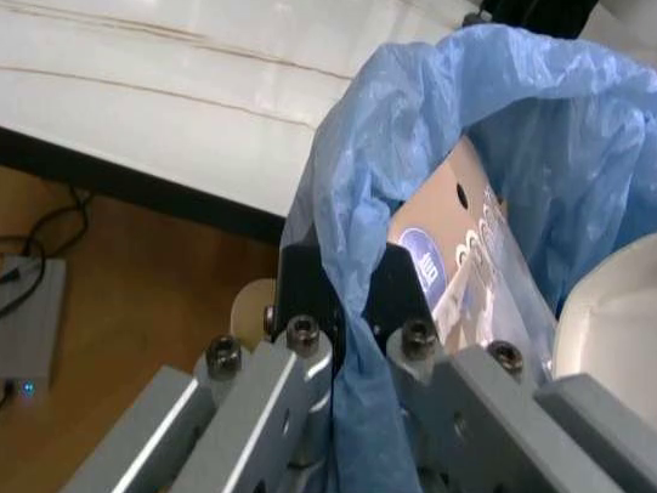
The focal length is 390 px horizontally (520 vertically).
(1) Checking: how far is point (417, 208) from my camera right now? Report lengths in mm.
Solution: Around 137 mm
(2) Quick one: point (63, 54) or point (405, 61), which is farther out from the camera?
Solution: Point (63, 54)
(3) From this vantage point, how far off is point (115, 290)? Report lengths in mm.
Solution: Around 1033 mm
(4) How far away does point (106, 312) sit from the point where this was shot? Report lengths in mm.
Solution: Around 991 mm
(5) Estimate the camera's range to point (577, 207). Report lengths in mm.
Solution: Around 193 mm
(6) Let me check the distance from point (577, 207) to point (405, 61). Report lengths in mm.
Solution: Around 114 mm
